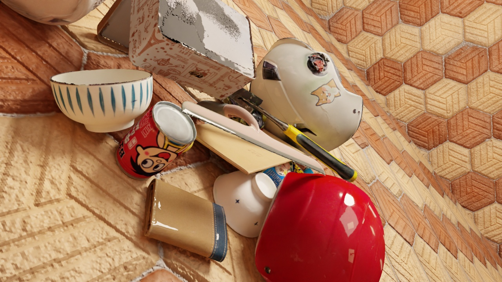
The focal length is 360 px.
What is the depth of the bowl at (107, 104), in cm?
45.0
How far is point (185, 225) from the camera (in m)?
0.45
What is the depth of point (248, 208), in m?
0.55
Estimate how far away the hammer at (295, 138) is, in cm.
66.6
